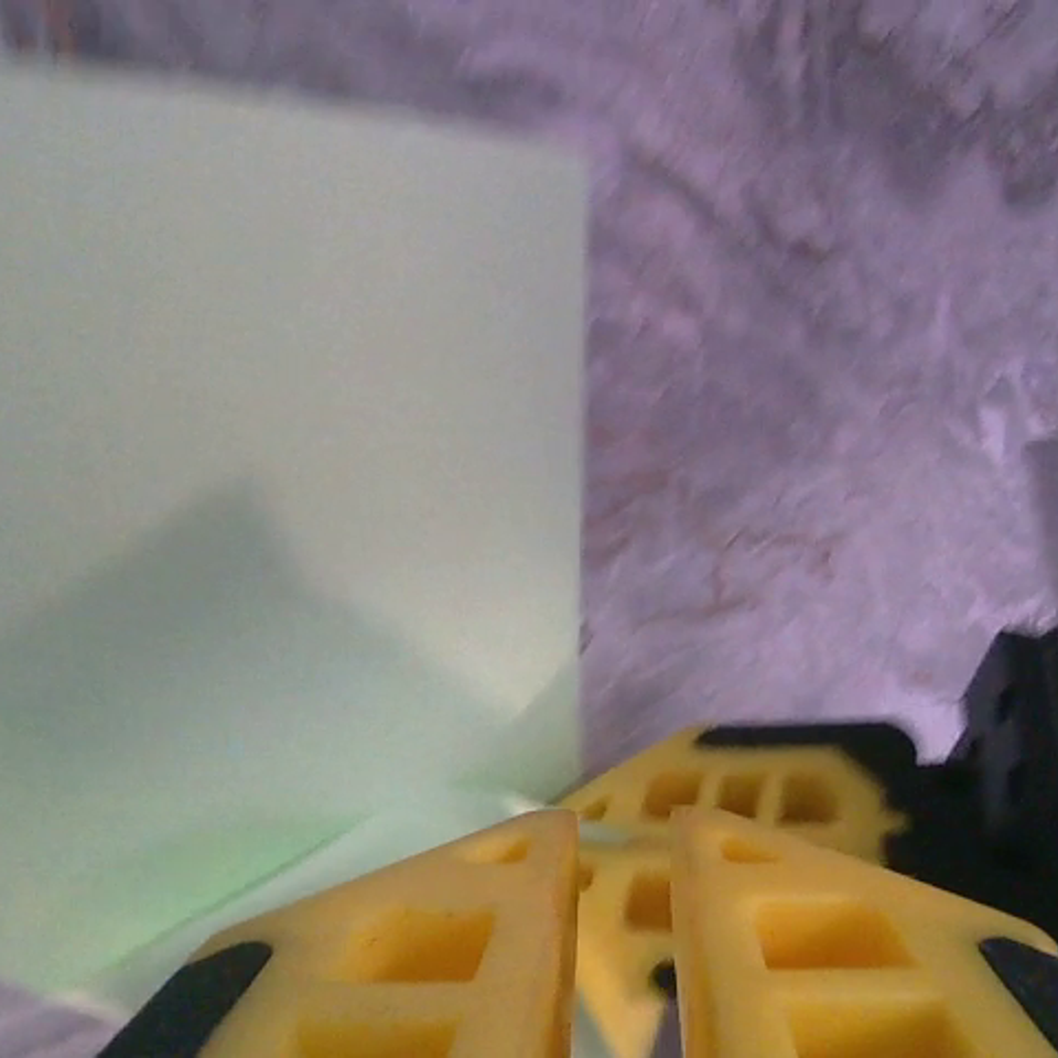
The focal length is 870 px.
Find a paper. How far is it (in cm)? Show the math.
Pixel: (236, 353)
Edge pixels: (238, 95), (238, 891)
Apparent span = 891 - 95 = 796 px
Actual span: about 10.6 cm
Depth = focal length * actual span / apparent span = 870 * 10.6 / 796 = 11.6 cm
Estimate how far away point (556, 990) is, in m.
0.064
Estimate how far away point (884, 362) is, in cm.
25.4
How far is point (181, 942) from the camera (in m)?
0.114
